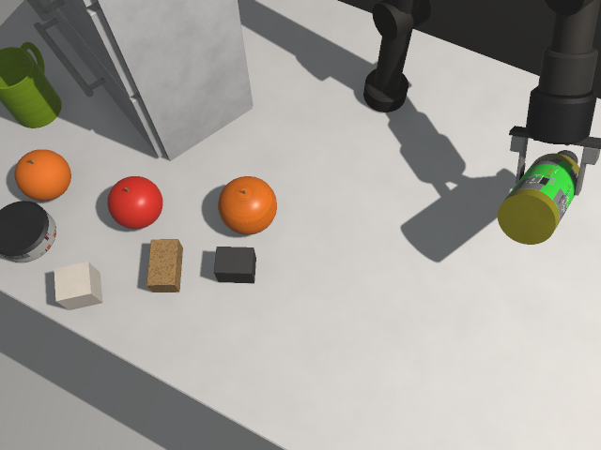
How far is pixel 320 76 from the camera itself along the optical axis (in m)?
0.926

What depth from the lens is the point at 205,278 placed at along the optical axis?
788 millimetres

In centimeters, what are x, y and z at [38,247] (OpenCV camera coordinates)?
(-36.5, 3.1, 78.2)

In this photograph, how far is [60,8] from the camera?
0.763 m

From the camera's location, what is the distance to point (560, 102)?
0.602 meters

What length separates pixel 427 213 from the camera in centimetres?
82.4

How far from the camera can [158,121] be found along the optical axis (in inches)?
30.46

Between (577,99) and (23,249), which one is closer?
(577,99)

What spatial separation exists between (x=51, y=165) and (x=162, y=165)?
0.157 metres

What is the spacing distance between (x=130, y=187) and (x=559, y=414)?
0.634 metres

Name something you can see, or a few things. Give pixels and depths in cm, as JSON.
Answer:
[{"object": "can", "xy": [25, 232], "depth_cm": 78.2}, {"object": "block", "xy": [235, 264], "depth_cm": 74.9}]

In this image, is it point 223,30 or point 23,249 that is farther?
point 23,249

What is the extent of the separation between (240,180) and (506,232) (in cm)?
35.0

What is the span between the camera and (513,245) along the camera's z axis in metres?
0.802

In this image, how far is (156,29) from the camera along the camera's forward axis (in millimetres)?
647

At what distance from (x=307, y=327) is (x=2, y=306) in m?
1.123

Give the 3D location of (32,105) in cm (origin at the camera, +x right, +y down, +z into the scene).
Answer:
(-40.5, -18.1, 84.7)

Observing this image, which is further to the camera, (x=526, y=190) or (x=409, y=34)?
(x=409, y=34)
